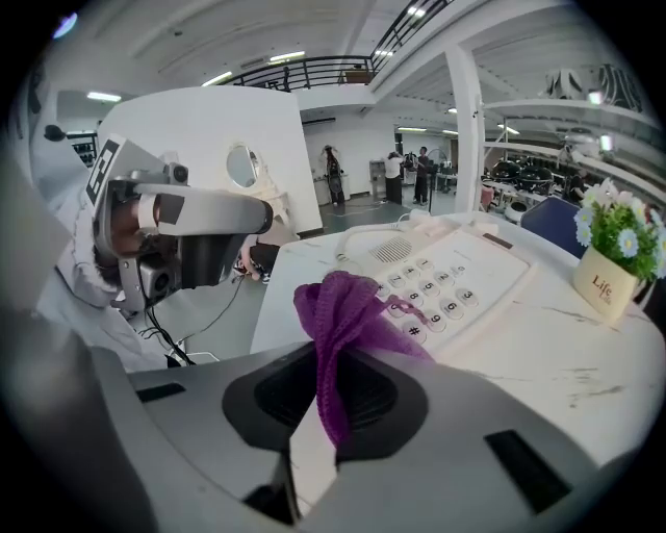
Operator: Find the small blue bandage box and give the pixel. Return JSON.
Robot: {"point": null}
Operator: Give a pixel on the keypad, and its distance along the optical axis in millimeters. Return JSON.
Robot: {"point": [442, 297], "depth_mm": 120}
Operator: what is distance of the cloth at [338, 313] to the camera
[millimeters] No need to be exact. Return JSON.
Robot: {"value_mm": 100}
